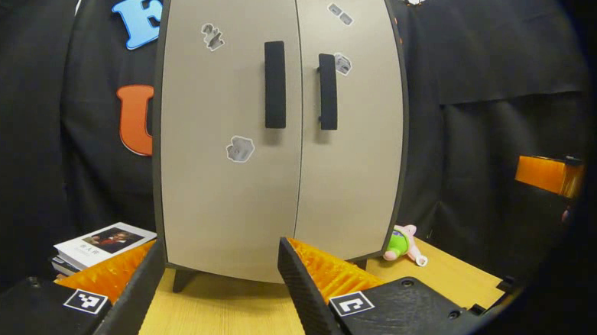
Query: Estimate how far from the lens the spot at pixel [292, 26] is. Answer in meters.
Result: It's roughly 0.322 meters from the lens.
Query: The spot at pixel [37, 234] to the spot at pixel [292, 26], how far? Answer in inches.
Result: I get 42.2 inches.
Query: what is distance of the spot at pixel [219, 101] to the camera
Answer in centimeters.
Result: Maybe 32.4 centimeters.
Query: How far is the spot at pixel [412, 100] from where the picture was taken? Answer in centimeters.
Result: 99.8 centimeters or so.
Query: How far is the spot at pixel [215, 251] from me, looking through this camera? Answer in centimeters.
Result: Somewhere near 36.1 centimeters.
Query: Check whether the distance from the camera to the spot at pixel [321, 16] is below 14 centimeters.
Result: no
